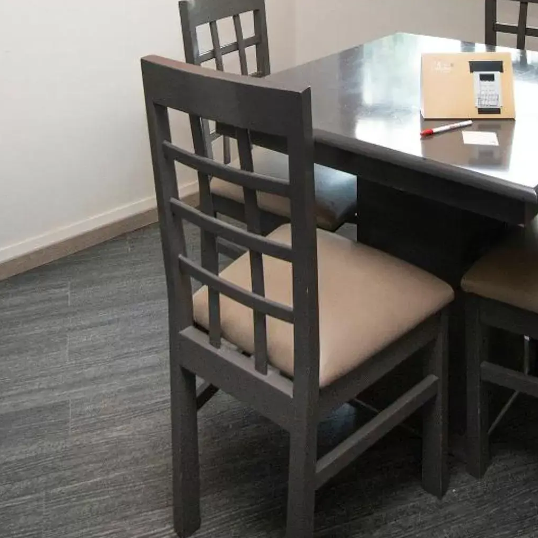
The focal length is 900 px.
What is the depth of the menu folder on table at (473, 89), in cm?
203.7
